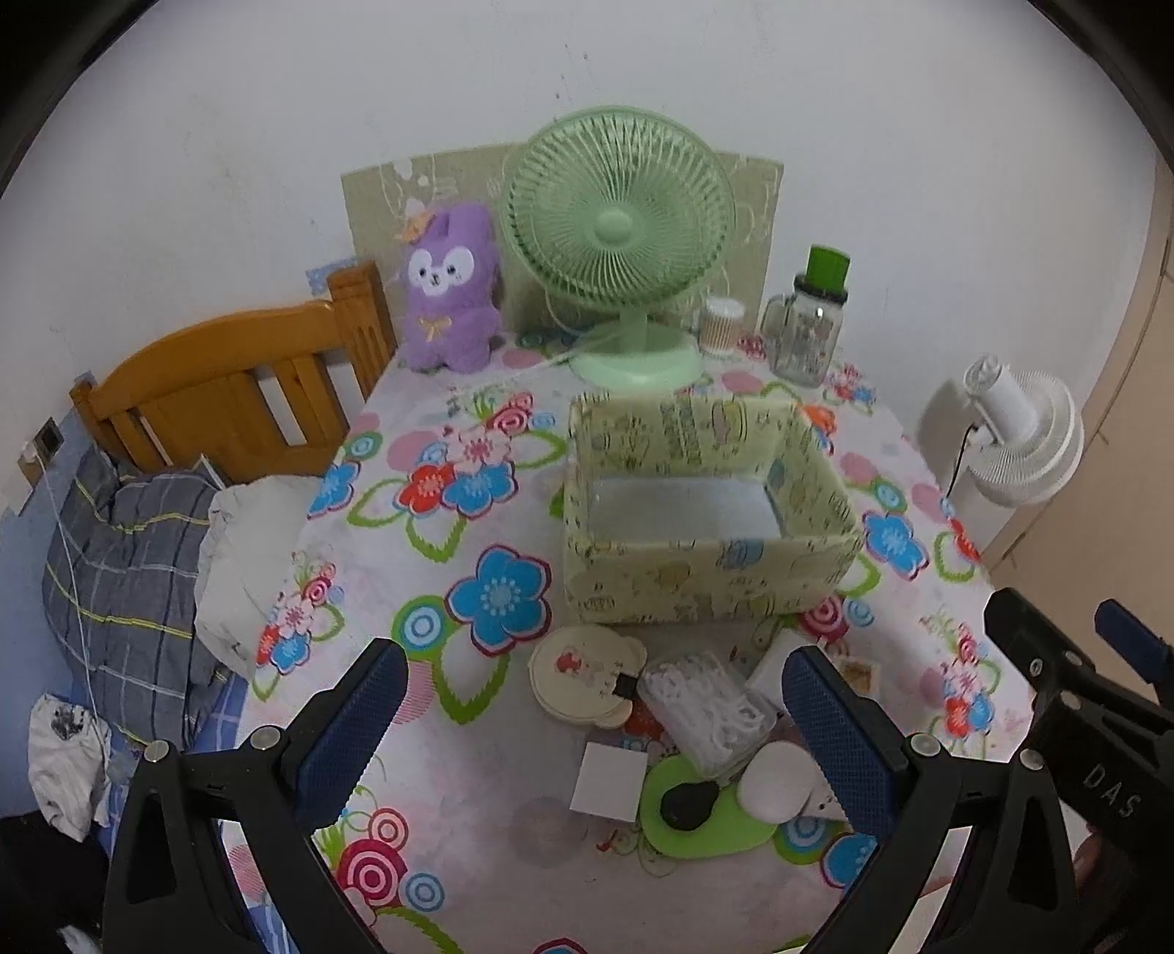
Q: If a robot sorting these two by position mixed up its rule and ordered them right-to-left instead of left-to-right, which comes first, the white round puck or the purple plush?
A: the white round puck
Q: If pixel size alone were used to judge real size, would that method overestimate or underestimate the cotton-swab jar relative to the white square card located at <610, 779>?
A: underestimate
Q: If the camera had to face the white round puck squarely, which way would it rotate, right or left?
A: right
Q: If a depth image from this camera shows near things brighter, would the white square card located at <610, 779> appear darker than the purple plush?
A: no
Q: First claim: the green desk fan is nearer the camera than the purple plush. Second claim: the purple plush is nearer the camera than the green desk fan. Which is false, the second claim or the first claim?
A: the second claim
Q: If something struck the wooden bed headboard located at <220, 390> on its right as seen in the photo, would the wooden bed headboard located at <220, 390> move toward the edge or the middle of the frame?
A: the edge
